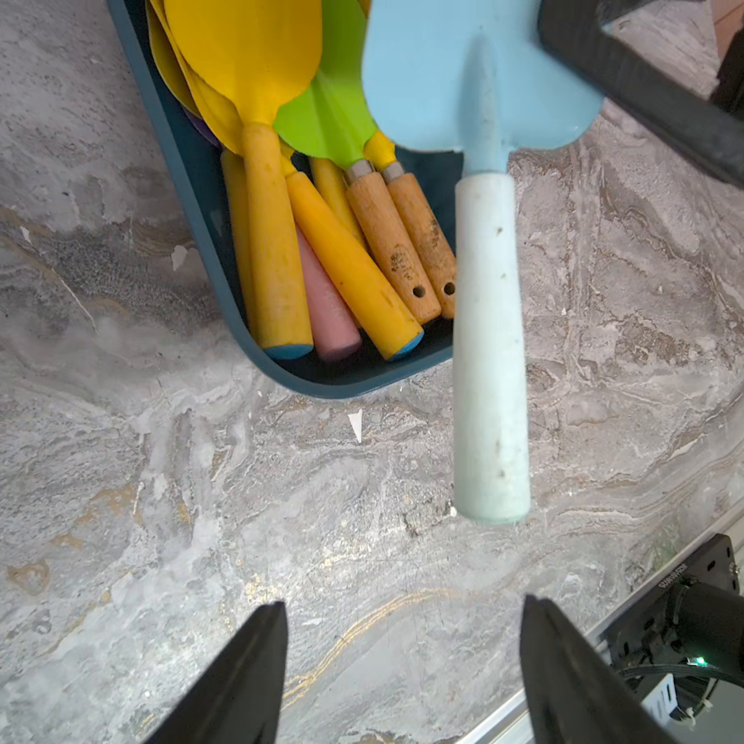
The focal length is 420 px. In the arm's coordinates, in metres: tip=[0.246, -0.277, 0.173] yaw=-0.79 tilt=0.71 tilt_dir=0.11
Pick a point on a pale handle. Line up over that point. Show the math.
Pale handle: at (490, 335)
Where the gripper would land: (270, 496)
Offset right in the image: about 0.032 m
Offset up in the image: about 0.064 m
Image right, in the arm's axes = (cos(yaw), sin(yaw)) = (cos(-0.79), sin(-0.79)) = (0.704, -0.710)
Image up, in the arm's axes = (-sin(yaw), cos(yaw)) = (0.710, 0.704)
Move = offset right * image right + offset up * image up = 0.032 * (0.704, -0.710) + 0.064 * (0.710, 0.704) = (0.068, 0.022) m
Goal = tip + move = (0.246, -0.277) + (0.068, 0.022) = (0.314, -0.255) m
Length of the move = sqrt(0.068^2 + 0.022^2) = 0.071 m
Already lined up (within 0.02 m)? 0.071 >= 0.02, so no
